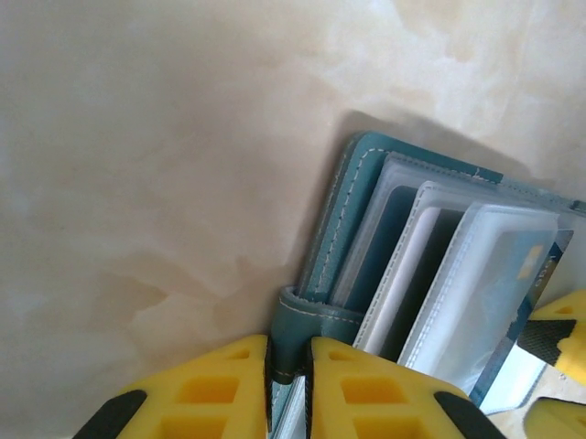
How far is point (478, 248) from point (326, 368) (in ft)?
0.141

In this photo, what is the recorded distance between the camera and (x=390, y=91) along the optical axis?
0.081 metres

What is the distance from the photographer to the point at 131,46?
56mm

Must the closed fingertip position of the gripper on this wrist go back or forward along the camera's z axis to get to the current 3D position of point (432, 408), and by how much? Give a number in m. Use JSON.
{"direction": "back", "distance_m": 0.036}

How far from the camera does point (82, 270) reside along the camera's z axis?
0.066 metres

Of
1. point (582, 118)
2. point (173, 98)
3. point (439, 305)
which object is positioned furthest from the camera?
point (582, 118)

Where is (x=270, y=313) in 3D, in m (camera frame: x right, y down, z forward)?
(-0.004, 0.023, 0.090)

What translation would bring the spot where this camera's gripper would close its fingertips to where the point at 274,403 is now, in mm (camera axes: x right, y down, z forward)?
(-4, 13, 0)

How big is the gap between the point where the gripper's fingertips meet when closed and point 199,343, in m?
0.024

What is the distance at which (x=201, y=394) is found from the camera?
71mm

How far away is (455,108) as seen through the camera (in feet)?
0.300

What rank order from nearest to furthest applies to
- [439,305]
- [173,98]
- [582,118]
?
[173,98]
[439,305]
[582,118]

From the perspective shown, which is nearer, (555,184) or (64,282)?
(64,282)

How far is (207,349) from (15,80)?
0.212 ft

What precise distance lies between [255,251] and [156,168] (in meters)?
0.029

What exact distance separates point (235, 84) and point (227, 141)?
0.41 inches

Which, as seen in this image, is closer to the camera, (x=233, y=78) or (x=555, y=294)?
(x=233, y=78)

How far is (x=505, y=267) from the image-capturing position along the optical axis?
0.307ft

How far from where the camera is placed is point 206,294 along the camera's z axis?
8.0 cm

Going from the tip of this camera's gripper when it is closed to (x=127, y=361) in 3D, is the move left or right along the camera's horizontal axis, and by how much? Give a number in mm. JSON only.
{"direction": "left", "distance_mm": 35}

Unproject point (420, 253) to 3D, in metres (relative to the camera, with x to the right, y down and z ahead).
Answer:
(0.029, 0.007, 0.079)

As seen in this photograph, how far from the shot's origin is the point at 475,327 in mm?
99

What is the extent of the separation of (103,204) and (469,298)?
85mm

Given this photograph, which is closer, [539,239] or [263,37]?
[263,37]

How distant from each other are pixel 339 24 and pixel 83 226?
61 millimetres

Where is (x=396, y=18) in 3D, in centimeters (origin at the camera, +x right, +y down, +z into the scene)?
(2.3, -4.3, 7.4)

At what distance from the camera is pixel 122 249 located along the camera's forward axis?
2.66 inches
